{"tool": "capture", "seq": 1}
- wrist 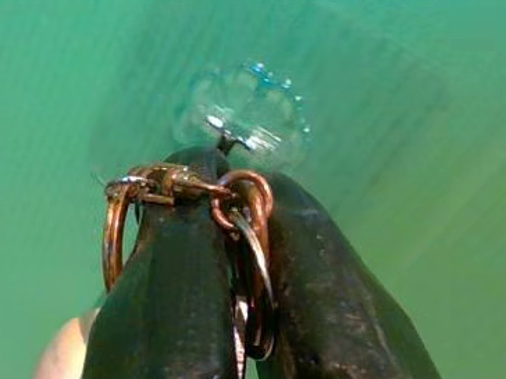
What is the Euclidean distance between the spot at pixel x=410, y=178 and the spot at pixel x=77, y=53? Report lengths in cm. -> roughly 8.1 cm
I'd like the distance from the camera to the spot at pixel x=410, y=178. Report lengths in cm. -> roughly 11.2 cm
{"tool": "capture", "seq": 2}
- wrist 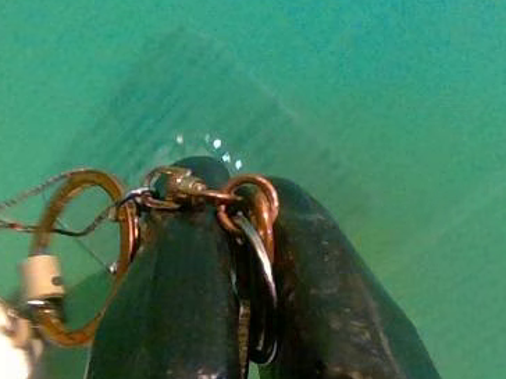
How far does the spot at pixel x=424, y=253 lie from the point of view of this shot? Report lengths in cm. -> roughly 12.9 cm
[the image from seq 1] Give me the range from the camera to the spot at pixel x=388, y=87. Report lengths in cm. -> roughly 10.7 cm
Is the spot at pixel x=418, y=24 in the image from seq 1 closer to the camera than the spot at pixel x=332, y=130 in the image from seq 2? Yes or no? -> yes
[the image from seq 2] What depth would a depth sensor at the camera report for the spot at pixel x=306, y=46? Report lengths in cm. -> roughly 12.4 cm
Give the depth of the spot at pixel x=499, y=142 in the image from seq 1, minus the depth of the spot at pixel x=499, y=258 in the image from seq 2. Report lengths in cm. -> -2.1 cm
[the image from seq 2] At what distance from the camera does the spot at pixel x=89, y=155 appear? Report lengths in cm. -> roughly 14.1 cm
